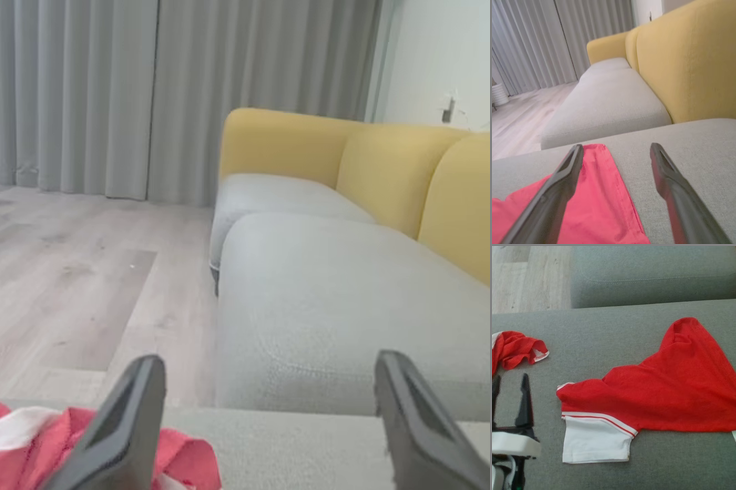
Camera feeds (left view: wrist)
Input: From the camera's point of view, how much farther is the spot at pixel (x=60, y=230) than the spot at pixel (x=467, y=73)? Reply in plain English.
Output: Just about 0.44 m.
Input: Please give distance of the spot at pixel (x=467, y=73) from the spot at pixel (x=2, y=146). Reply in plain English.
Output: It comes to 2.94 m.
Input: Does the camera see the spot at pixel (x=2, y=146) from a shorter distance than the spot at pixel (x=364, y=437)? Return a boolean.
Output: false
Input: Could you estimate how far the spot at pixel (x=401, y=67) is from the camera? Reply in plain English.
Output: Close to 3.14 m.
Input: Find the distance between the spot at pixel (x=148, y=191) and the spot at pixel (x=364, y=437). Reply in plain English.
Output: About 3.58 m apart.
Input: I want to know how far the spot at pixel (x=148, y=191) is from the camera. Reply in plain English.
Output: 3.90 m from the camera.
